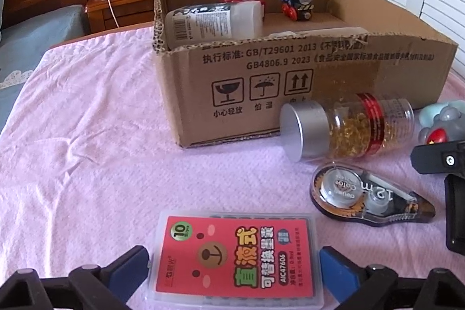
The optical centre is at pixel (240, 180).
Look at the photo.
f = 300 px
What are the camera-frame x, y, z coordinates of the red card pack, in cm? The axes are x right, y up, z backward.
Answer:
-0.1, -4.0, -14.2
